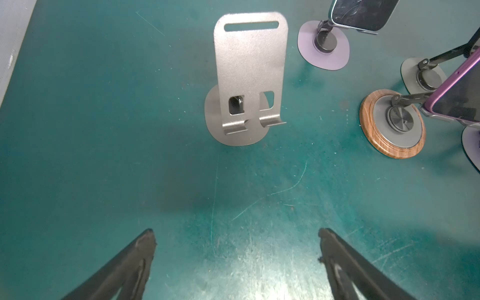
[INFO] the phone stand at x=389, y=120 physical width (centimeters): 8.9
